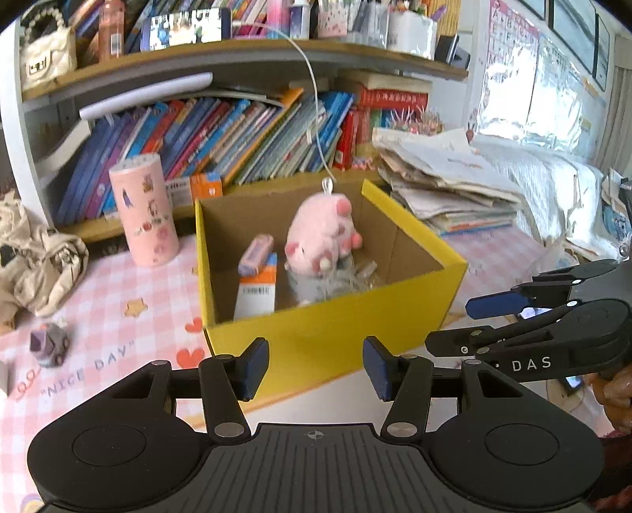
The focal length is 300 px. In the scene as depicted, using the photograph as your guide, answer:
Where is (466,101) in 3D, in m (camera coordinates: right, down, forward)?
(0.374, -0.428, 0.577)

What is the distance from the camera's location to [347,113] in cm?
58.1

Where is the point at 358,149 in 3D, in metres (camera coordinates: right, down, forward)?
(0.099, -0.297, 0.666)

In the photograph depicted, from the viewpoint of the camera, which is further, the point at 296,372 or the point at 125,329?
the point at 125,329

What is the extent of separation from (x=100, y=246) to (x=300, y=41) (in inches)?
20.45

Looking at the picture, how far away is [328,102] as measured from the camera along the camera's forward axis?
57.0cm

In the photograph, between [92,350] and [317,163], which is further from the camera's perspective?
[317,163]

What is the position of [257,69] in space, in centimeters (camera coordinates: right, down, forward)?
(-12.7, -43.7, 51.6)

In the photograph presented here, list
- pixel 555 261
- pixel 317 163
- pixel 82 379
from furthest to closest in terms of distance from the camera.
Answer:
pixel 317 163 > pixel 555 261 > pixel 82 379

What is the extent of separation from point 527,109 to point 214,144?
1.58 metres

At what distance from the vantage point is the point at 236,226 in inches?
15.04

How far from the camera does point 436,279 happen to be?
0.26m

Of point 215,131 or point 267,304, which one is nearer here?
point 267,304

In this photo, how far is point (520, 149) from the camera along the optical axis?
1.10 metres

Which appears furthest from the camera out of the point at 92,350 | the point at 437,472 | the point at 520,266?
the point at 520,266

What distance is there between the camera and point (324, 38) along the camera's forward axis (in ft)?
1.41

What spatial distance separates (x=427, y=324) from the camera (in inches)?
11.90

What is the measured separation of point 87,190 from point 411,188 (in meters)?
0.64

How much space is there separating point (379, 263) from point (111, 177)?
0.41 m

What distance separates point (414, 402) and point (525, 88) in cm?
171.6

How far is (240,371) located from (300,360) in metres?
0.16

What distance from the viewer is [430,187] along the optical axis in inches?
21.63

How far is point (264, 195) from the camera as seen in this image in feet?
1.22
